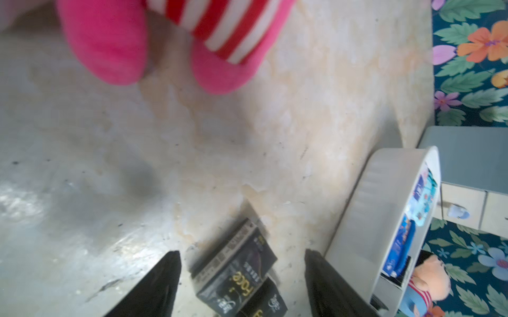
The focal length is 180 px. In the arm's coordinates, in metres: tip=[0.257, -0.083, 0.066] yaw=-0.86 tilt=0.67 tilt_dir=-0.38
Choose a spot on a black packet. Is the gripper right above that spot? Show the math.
Black packet: at (228, 276)
Spot straight below the gripper: (206, 216)
Error right in the picture ≈ 0.006 m
Error up in the picture ≈ -0.037 m
Picture right, in the arm's axes = (cos(yaw), sin(yaw)) = (cos(-0.86), sin(-0.86)) = (0.652, -0.758)
Picture up, in the arm's axes = (-sin(yaw), cos(yaw)) = (0.758, 0.652)
Move = error right * picture right + error up * picture up = 0.006 * (0.652, -0.758) + (-0.037) * (0.758, 0.652) = (-0.024, -0.029) m
Target = tip + move = (0.257, -0.083) + (-0.024, -0.029) = (0.233, -0.112) m
Distance to move = sqrt((-0.024)^2 + (-0.029)^2) = 0.038 m
Lined up (within 0.02 m)? 0.038 >= 0.02, so no
